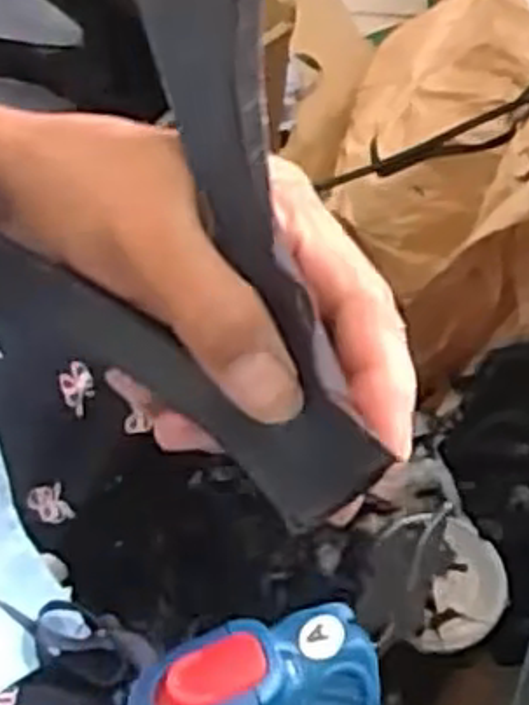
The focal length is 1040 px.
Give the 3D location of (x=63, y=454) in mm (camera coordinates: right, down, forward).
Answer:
(-126, 63, 662)

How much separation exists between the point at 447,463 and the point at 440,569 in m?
0.12

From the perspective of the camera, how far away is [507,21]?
3.772 feet

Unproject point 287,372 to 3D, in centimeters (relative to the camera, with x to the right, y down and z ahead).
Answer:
(0.5, 0.4, 24.7)

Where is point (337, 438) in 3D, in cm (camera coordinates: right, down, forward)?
(1.7, 1.9, 24.9)

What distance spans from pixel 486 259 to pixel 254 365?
2.910 ft

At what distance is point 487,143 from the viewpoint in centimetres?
112.2

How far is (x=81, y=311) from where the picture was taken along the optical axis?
0.859 ft

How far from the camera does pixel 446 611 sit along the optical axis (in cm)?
97.6

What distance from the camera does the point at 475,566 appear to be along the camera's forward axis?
1011 mm

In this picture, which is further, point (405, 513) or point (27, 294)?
point (405, 513)

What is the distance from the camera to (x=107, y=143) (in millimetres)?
267

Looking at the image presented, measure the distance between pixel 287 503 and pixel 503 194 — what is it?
81.2 centimetres

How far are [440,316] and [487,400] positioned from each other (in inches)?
4.07

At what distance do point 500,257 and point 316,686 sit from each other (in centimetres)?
90.3

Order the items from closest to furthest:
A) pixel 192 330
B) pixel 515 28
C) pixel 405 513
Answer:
pixel 192 330
pixel 405 513
pixel 515 28

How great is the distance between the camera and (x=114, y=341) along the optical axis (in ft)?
0.86

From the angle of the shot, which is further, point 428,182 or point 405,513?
point 428,182

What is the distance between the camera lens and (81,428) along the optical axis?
0.67 meters

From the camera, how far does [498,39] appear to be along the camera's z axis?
1.15 m

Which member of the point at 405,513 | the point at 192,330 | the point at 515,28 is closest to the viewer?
the point at 192,330
